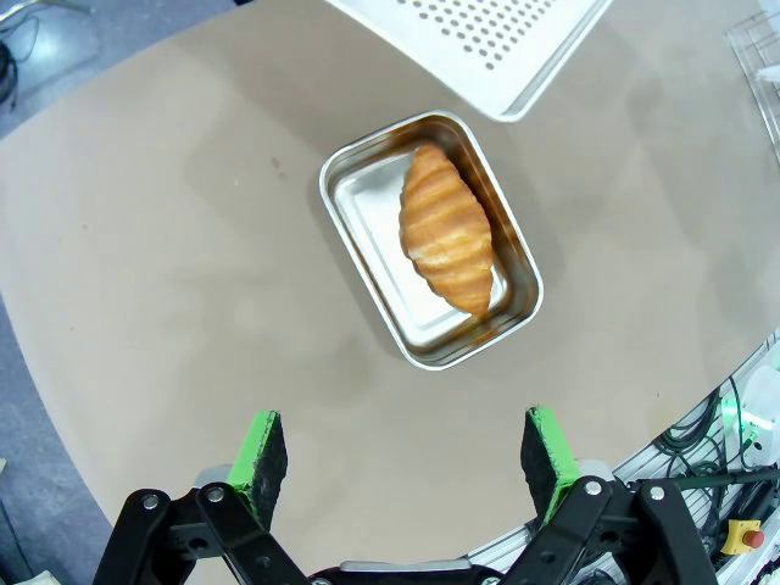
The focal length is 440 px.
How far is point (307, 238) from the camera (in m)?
0.366
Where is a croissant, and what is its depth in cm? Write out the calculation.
Location: (445, 228)
Opposite edges: (407, 175), (489, 299)
Span in the image = sqrt((489 - 407)^2 + (299 - 175)^2) = 149 px
Actual span: about 12.3 cm
Distance from the camera = focal length * actual span / span in the image = 440 * 12.3 / 149 = 36.3 cm
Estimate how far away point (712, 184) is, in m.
0.427
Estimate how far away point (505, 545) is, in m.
0.542
